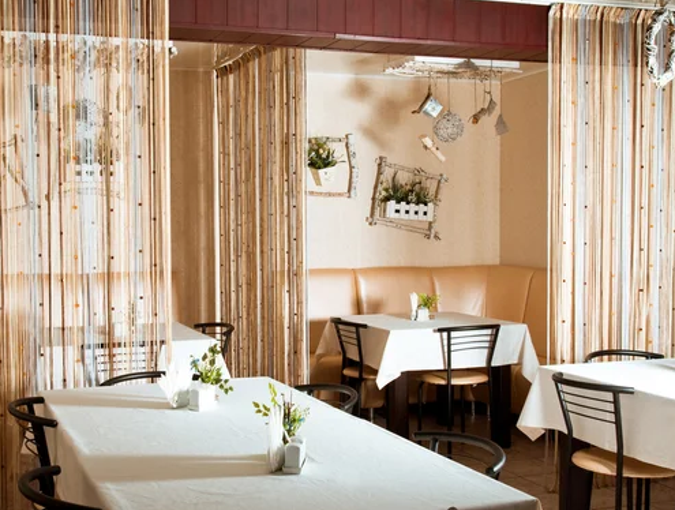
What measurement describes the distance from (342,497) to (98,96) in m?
2.95

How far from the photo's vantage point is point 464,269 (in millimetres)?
8721

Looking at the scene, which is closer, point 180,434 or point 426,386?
point 180,434

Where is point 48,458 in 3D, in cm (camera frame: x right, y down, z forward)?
(-111, 79, 365)

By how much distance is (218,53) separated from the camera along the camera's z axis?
7435mm

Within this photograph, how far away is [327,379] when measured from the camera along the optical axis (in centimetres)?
755

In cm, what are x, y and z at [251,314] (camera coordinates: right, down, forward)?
(-62, 43, 685)

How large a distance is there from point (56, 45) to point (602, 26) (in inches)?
126

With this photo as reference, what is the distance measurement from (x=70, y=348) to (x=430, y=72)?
4356 mm

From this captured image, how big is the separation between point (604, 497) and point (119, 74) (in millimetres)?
3681

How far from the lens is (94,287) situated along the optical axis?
4.85m

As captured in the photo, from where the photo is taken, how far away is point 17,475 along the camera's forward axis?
481cm

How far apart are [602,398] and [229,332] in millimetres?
2937

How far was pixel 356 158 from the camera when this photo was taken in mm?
8496

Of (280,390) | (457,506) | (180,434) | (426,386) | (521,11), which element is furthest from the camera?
(426,386)

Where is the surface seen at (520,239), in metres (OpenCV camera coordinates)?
(1.66, -0.14, 8.67)

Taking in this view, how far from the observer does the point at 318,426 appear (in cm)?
348

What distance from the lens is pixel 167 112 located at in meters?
4.98

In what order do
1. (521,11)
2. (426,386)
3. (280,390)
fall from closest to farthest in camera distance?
(280,390), (521,11), (426,386)

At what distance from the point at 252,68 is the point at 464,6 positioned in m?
1.85

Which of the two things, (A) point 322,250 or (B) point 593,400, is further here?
(A) point 322,250

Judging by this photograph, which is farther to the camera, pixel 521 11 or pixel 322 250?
pixel 322 250

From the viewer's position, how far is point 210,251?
8118 millimetres
